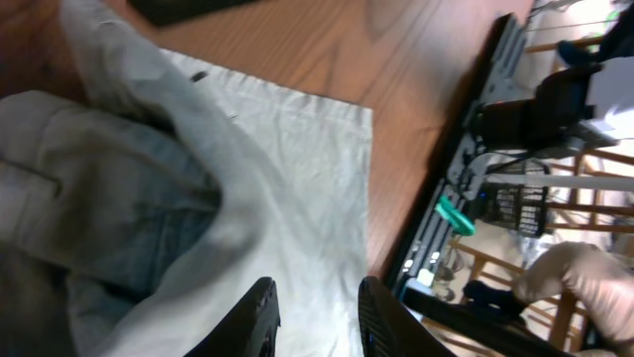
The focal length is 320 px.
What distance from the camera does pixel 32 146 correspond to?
0.206 metres

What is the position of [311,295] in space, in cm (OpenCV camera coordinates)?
(-0.8, 11.6, 32.1)

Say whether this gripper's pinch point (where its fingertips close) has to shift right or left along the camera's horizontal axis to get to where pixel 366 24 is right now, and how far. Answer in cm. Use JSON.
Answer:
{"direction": "right", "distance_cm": 5.3}

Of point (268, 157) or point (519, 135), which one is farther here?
point (519, 135)

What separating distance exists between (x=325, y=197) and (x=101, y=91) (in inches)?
8.33

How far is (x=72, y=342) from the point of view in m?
0.218

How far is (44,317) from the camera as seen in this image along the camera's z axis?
21.4 centimetres

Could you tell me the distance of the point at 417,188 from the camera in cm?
41.2

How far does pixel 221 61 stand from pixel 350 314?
28.7cm

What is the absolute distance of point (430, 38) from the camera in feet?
1.369

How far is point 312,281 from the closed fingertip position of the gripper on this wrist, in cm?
23.6

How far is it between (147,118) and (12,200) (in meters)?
0.096

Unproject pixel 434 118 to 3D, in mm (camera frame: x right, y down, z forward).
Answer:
(152, -80, 426)

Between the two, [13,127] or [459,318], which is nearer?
[13,127]

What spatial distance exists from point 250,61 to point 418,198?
262 mm

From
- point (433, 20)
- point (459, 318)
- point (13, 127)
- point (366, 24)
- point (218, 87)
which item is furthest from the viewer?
point (433, 20)

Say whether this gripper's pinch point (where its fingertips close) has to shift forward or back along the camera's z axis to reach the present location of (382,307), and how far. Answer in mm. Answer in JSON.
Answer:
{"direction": "back", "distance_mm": 24}

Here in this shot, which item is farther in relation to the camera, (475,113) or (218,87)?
(475,113)

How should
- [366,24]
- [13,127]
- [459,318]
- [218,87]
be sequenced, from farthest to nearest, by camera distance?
[366,24] > [459,318] > [218,87] > [13,127]

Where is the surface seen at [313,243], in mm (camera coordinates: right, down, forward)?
(-6, 64, 323)

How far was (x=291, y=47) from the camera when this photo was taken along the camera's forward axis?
311 mm

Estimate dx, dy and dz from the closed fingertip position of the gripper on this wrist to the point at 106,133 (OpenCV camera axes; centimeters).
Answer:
(-14.4, -6.5, 12.3)

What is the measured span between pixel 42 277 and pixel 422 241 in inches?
14.03

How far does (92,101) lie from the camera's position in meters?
0.225

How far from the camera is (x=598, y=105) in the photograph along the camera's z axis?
0.294m

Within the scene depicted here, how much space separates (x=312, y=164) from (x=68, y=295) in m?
0.219

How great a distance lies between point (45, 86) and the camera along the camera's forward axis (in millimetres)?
215
